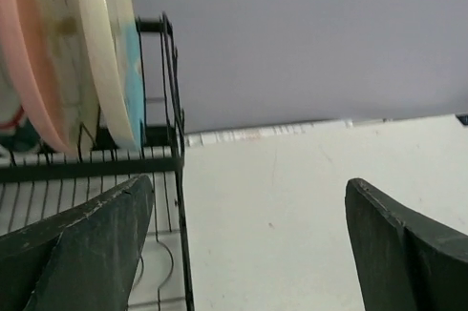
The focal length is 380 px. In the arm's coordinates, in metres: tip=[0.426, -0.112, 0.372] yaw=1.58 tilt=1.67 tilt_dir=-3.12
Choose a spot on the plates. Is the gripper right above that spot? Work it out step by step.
Plates: pixel (95, 27)
Spot straight below the gripper: below the picture
Error right in the picture ~ -0.094 m
Error up in the picture ~ 0.114 m
Picture right, in the arm's axes = (cos(yaw), sin(yaw)) = (cos(1.58), sin(1.58)) = (-0.009, 1.000)
Picture up, in the arm's axes = (-sin(yaw), cos(yaw)) = (-1.000, -0.009)
Move = error right * picture right + error up * picture up = -0.094 * (-0.009, 1.000) + 0.114 * (-1.000, -0.009) = (-0.113, -0.095) m
Goal = tip + move = (0.426, -0.112) + (-0.113, -0.095) = (0.313, -0.207) m
Length of the move = sqrt((-0.113)**2 + (-0.095)**2) = 0.148 m
Lined up (within 0.02 m)? 0.148 >= 0.02, so no
